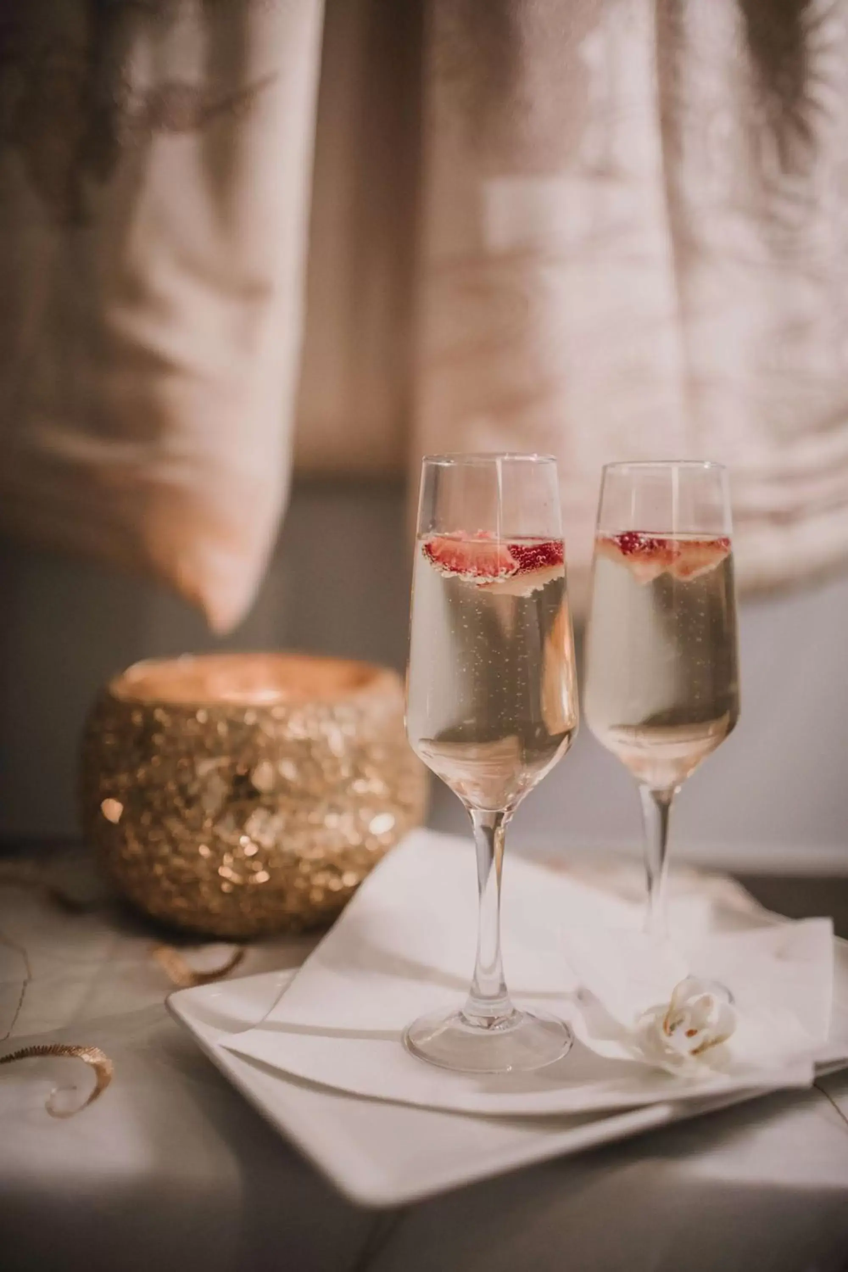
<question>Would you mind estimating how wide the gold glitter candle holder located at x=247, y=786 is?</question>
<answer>Approx. 14.0 cm</answer>
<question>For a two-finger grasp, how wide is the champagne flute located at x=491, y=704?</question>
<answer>Approx. 5.6 cm</answer>
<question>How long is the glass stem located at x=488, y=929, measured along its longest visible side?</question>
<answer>Approx. 7.6 cm</answer>
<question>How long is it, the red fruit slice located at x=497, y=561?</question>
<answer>Approx. 4.8 cm</answer>
